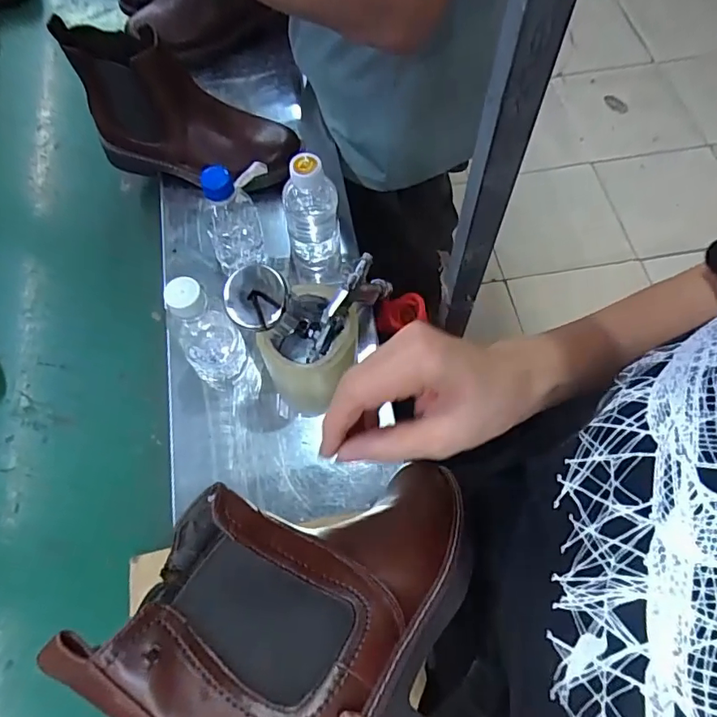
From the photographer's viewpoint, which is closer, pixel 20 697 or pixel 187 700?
pixel 187 700

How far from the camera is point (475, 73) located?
0.613 meters

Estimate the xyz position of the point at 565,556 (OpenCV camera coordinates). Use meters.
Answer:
(0.104, 0.100, 0.261)

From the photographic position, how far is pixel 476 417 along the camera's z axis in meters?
0.295

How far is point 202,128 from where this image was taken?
2.076 ft

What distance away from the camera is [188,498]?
0.507m

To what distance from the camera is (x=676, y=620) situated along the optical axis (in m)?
0.187

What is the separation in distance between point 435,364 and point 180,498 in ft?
1.111

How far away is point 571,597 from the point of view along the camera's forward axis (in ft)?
0.805

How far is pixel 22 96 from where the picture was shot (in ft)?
2.622

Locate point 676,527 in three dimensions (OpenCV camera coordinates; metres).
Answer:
(0.123, 0.065, 0.201)

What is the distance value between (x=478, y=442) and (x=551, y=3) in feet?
0.813

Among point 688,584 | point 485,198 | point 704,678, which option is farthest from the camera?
point 485,198

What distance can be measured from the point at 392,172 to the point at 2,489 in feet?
1.925

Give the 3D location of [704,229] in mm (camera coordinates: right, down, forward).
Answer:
(1126, -419, 1694)

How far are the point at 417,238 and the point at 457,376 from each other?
1.731 feet

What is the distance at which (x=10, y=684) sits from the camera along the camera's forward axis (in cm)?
47.1

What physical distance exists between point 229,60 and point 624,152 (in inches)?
54.66

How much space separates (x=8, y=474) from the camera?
1.819 feet

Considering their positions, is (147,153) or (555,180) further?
(555,180)

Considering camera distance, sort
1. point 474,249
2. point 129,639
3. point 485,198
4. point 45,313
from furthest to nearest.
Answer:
point 45,313 > point 474,249 > point 485,198 > point 129,639

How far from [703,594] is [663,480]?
0.140 feet

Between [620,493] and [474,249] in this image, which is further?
[474,249]
